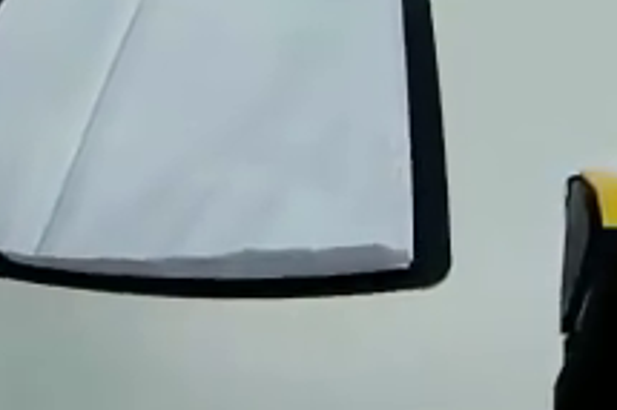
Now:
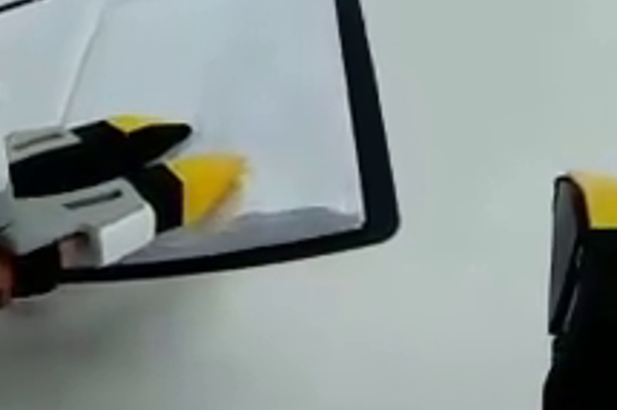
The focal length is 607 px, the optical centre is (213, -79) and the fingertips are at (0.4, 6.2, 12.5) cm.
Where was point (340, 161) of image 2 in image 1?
[392, 184]
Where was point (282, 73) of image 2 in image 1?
[339, 67]
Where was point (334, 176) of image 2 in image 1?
[385, 203]
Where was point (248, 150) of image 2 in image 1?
[295, 156]
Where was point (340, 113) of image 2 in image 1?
[398, 125]
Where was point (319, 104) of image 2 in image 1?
[376, 108]
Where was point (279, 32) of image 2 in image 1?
[339, 20]
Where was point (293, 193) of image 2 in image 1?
[339, 220]
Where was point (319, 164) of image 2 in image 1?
[370, 185]
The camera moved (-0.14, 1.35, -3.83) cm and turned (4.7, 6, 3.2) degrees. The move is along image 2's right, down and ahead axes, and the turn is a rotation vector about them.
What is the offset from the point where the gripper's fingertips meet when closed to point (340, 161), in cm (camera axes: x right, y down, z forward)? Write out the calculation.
In image 1: (392, 184)
Lens distortion: too large to triangulate
Depth by eye: about 26.8 cm
Right of the camera: about 6.0 cm
Down from the camera: about 11.5 cm
From the fingertips = (right, down, depth) - fingertips = (6.0, 11.5, 26.8) - (0.4, 6.2, 12.5) = (5.6, 5.3, 14.3) cm
Between the fingers? no
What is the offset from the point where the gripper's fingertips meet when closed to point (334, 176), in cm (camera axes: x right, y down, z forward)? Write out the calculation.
In image 1: (385, 203)
Lens distortion: too large to triangulate
Depth by eye: about 26.1 cm
Right of the camera: about 5.6 cm
Down from the camera: about 11.9 cm
From the fingertips = (right, down, depth) - fingertips = (5.6, 11.9, 26.1) - (0.4, 6.2, 12.5) = (5.2, 5.7, 13.6) cm
Between the fingers? no
